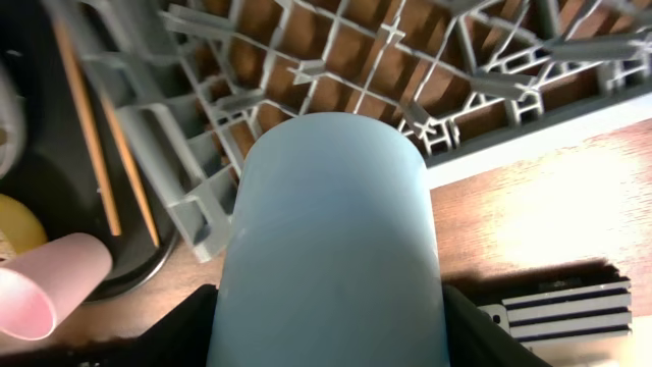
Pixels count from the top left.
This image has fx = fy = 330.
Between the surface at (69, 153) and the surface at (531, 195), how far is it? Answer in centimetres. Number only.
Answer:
42.9
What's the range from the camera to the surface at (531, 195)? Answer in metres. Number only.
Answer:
0.278
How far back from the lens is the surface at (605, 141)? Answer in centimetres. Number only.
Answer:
25.6
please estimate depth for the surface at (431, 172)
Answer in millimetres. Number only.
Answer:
253
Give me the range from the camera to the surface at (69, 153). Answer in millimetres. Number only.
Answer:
322
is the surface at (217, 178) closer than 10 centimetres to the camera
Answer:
No
